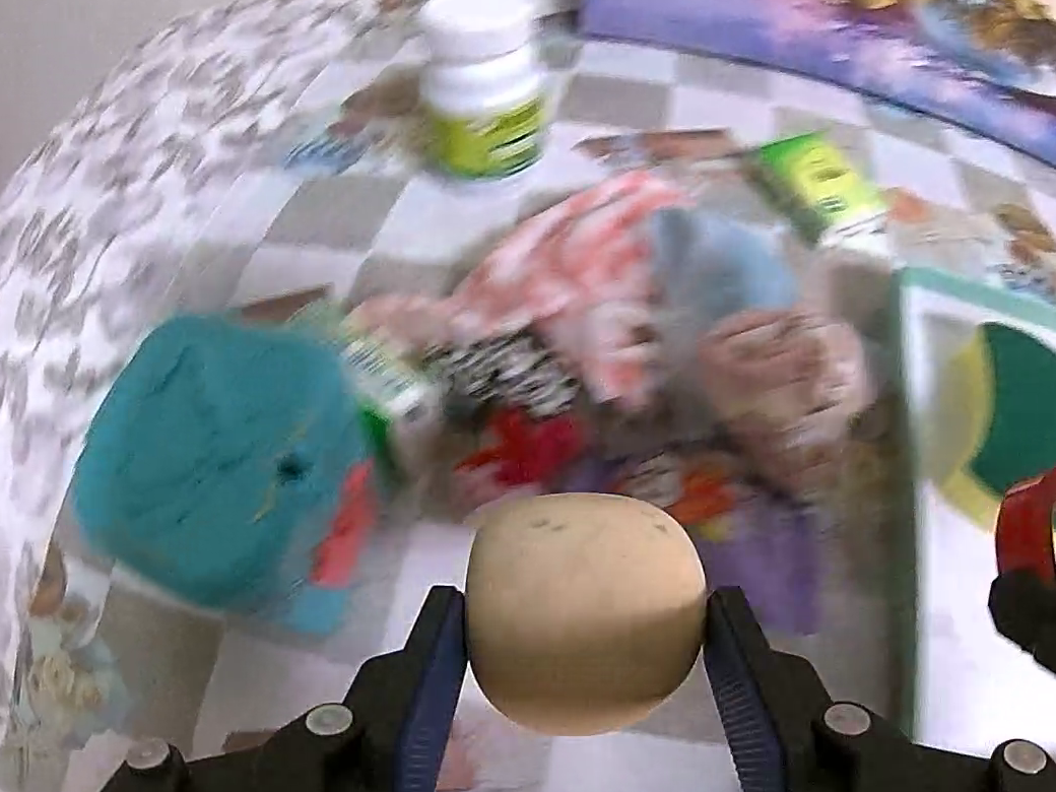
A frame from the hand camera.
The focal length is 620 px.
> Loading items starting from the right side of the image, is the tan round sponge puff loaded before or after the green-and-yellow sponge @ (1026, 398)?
after
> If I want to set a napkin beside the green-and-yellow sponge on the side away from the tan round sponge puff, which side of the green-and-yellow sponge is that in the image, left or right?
right
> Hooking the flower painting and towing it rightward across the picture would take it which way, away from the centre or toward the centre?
away from the centre
